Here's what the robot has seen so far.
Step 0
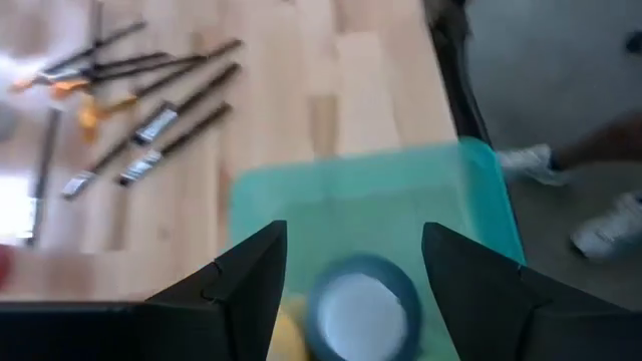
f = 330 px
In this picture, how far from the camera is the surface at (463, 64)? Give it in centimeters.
~31 centimeters.
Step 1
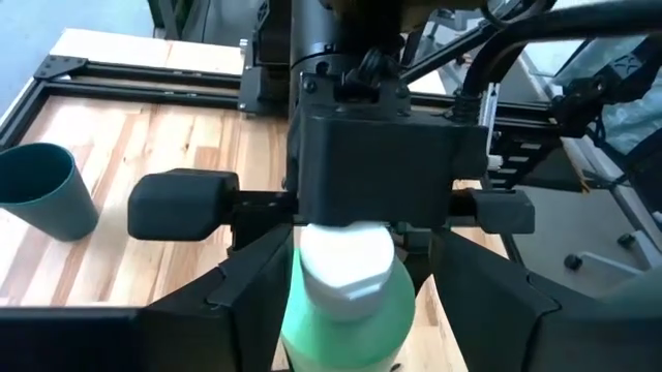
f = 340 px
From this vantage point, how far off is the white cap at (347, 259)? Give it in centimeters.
~9 centimeters.
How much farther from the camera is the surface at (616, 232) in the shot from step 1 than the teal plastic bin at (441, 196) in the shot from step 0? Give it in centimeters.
142 centimeters.
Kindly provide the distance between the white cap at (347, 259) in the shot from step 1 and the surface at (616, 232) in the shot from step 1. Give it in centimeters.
~218 centimeters.
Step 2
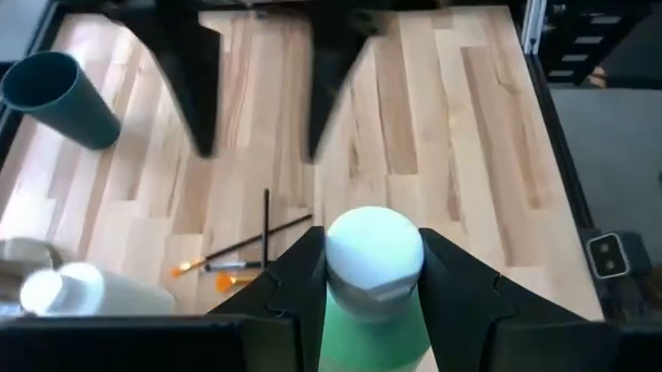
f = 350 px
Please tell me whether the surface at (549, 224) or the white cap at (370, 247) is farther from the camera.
The surface at (549, 224).
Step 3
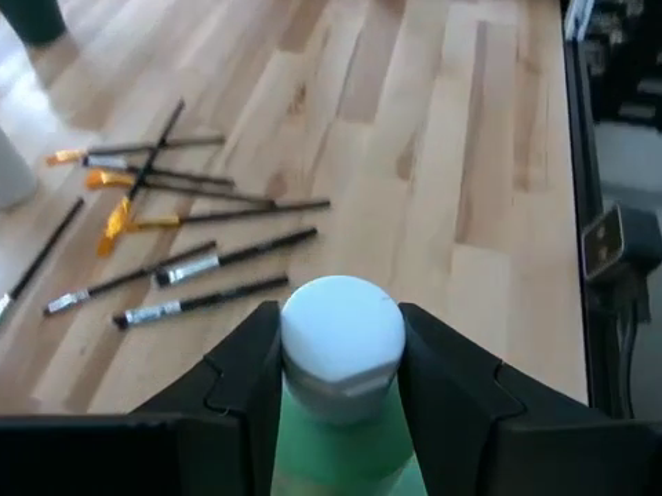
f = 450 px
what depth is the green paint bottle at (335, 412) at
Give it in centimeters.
~10 centimeters.
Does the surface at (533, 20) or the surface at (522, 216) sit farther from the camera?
The surface at (533, 20).
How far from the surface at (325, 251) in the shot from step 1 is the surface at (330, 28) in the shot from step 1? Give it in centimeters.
~11 centimeters.
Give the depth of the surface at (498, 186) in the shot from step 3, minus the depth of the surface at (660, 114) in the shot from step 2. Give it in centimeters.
-106 centimeters.
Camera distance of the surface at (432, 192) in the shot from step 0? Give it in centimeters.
~28 centimeters.
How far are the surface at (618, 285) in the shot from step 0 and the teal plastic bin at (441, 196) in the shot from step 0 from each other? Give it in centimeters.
~108 centimeters.
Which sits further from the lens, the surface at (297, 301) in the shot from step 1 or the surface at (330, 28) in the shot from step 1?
The surface at (330, 28) in the shot from step 1.
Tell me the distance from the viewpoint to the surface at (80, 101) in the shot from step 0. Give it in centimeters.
~36 centimeters.
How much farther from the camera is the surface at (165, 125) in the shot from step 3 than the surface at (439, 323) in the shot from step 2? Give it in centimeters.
35 centimeters.
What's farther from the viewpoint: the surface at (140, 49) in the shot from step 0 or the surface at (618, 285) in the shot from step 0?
The surface at (618, 285) in the shot from step 0.
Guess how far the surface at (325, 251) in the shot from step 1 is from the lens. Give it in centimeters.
~9 centimeters.
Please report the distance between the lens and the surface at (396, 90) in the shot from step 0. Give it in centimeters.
~32 centimeters.
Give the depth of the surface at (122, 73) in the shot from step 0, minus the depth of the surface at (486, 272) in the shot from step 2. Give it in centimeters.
29 centimeters.
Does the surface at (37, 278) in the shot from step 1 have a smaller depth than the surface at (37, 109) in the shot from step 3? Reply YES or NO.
YES.
